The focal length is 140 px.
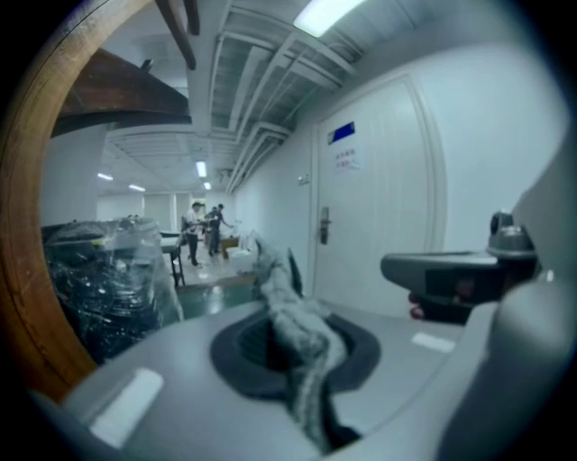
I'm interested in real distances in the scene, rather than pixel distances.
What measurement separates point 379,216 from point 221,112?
2.332 m

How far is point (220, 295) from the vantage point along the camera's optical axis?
1.624 metres

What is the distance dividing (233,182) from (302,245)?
12.298ft

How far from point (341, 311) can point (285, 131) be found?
210.5cm

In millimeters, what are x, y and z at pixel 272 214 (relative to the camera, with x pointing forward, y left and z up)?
(2325, 286, 283)

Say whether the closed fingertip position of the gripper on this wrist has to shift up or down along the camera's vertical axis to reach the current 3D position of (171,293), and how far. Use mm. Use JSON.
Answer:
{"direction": "down", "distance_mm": 387}

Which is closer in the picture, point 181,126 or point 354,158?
point 354,158

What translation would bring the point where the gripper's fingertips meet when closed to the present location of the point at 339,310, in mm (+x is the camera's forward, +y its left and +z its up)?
(-26, -27, -2)

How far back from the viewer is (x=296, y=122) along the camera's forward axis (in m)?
1.554

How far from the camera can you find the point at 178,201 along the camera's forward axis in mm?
4489

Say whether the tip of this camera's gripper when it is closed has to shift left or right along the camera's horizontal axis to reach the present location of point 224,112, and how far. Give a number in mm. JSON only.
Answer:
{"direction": "left", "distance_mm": 932}

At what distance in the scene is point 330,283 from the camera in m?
1.186

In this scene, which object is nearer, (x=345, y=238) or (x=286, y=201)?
(x=345, y=238)

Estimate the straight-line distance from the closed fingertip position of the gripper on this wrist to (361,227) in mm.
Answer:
943

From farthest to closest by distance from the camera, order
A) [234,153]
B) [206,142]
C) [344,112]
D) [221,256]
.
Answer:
1. [221,256]
2. [234,153]
3. [206,142]
4. [344,112]

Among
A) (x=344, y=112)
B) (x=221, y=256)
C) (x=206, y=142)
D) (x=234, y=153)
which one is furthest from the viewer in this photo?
(x=221, y=256)

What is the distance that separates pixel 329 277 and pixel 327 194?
76.0cm

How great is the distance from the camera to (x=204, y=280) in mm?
2346

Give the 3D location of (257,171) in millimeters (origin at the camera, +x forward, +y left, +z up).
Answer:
(3061, 763, 1430)

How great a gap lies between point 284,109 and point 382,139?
1.503 meters

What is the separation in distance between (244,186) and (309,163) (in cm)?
348.3

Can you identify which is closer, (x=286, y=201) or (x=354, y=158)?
(x=354, y=158)

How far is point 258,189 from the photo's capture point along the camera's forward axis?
3025mm

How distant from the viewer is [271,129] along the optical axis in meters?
1.547

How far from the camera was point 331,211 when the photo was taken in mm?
1153

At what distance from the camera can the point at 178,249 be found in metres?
1.882

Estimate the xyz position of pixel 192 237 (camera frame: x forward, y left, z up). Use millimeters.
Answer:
(2940, 2380, -153)
